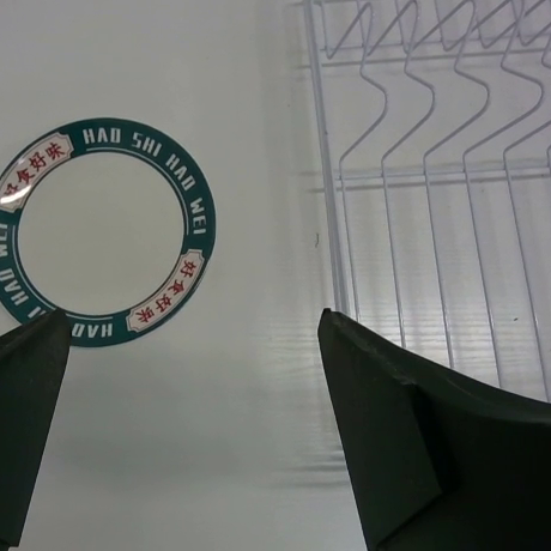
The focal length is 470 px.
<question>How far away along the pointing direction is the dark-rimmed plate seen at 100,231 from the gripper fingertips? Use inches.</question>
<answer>6.9 in.</answer>
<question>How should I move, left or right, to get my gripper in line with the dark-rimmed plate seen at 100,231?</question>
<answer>Left.</answer>
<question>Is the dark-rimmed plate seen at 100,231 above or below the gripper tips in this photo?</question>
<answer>Above.</answer>
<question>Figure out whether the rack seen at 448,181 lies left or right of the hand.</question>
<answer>Right.</answer>
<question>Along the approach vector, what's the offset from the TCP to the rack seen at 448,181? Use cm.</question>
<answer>20.0 cm.</answer>
